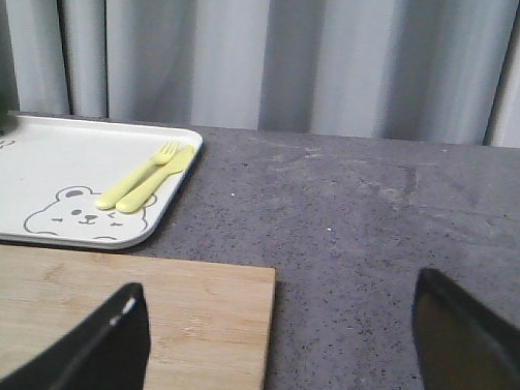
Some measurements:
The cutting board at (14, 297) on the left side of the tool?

Yes.

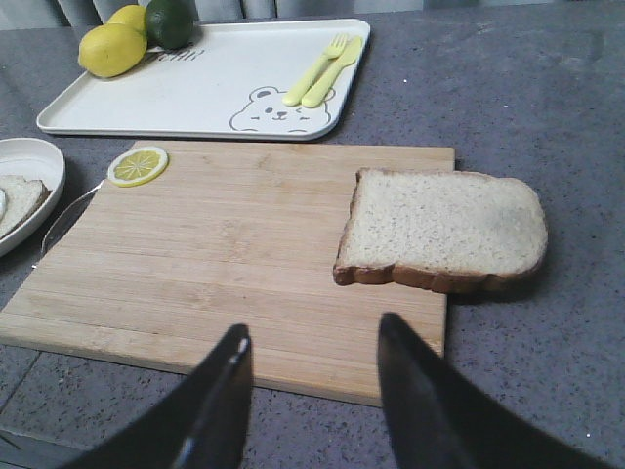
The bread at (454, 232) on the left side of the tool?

No.

